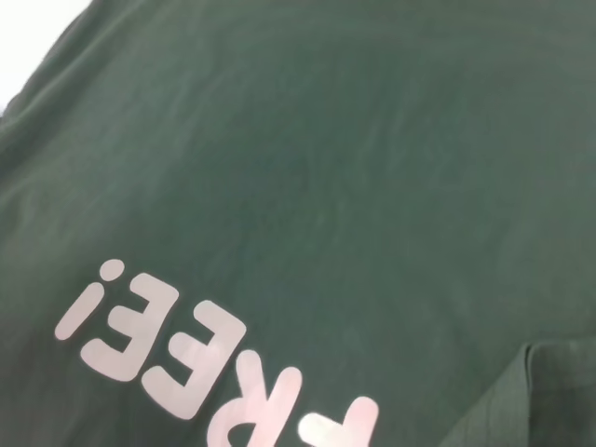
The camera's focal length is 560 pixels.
### Calculate the distance from the shared lettering at pixel column 187, row 364 to point column 54, row 137. Tell me briefly.
Around 20.3 cm.

### Guess how far the shared lettering at pixel column 187, row 364 is from the lens. Tell me briefly.
That's 28.2 cm.

### distance from camera to point column 155, row 73? Tell me briefly.
It's 40.5 cm away.

### What is the depth value of point column 346, row 82? Tell me briefly.
It's about 36.1 cm away.

### Can you measure point column 444, row 60 to point column 346, row 82? Tell me briefly.
Straight line: 6.2 cm.

### I'm trying to figure out if point column 444, row 60 or point column 126, row 422 is closer to the camera. Which? Tell me briefly.
Point column 126, row 422, it seems.

### how far away is point column 88, row 224 from the camera in this shot
Tell me briefly.
Point column 88, row 224 sits about 34.3 cm away.

